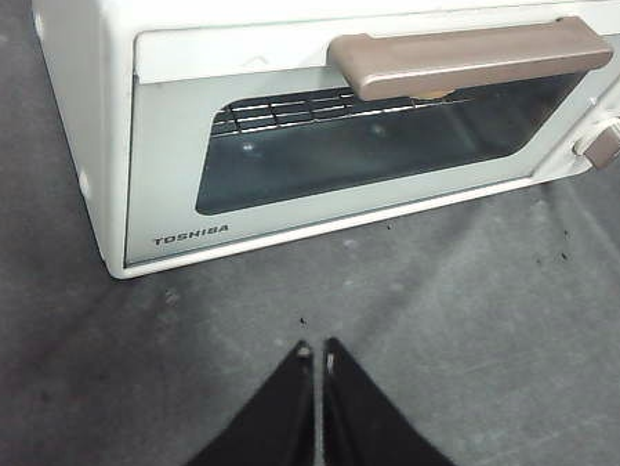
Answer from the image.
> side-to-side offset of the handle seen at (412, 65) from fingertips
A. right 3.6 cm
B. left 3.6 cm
A. right 3.6 cm
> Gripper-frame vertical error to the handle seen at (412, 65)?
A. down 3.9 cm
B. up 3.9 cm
B. up 3.9 cm
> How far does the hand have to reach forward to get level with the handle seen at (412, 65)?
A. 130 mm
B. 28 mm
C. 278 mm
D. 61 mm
A. 130 mm
